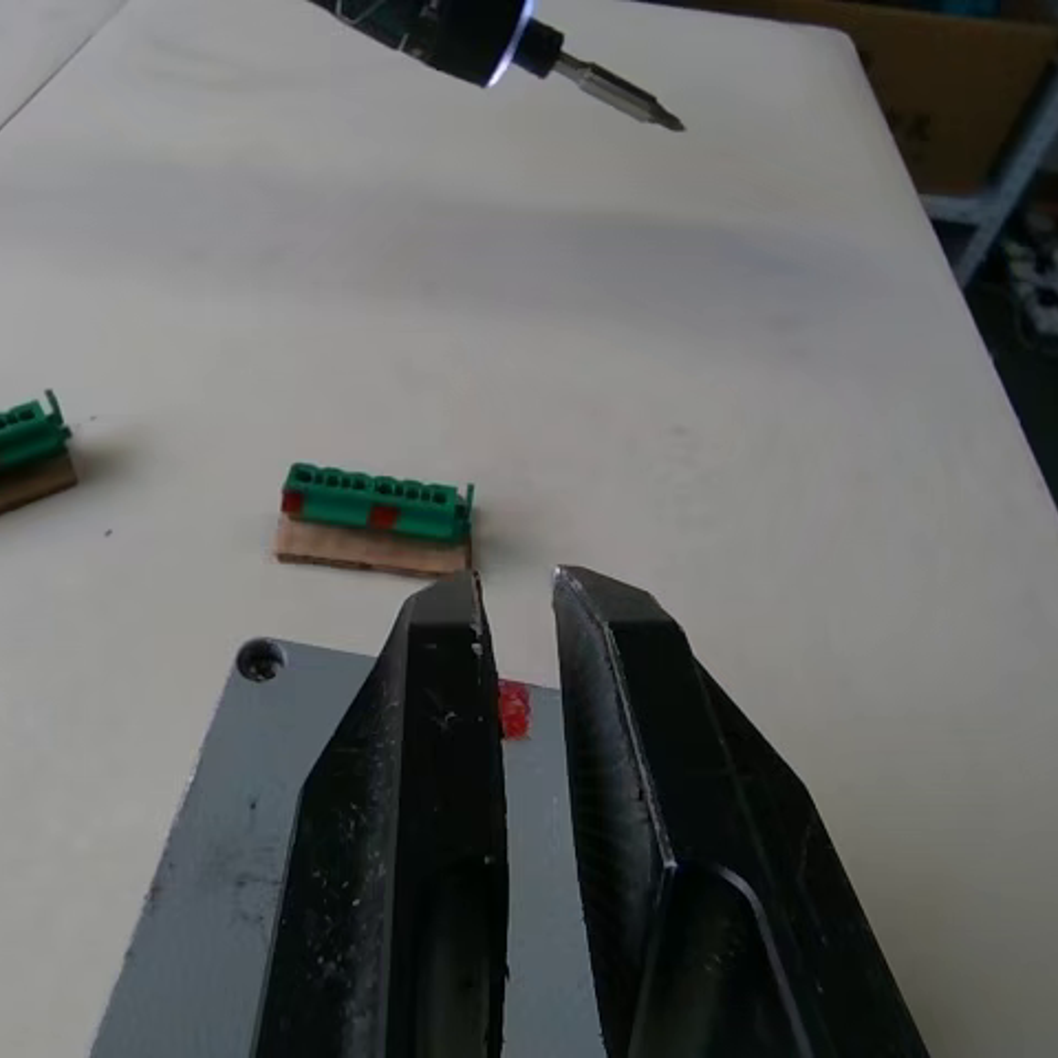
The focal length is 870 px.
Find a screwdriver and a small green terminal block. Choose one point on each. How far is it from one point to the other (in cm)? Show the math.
Screwdriver: at (472, 42), depth: about 26.8 cm
Small green terminal block: at (320, 494), depth: about 22.0 cm
Gap across the image: about 14.8 cm
Depth gap = 26.8 - 22.0 = 4.8 cm
Total distance = sqrt(gap across the image^2 + depth gap^2) = sqrt(14.8^2 + 4.8^2) = 15.6 cm
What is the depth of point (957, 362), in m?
0.302
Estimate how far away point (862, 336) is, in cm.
30.7
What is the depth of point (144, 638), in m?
0.208
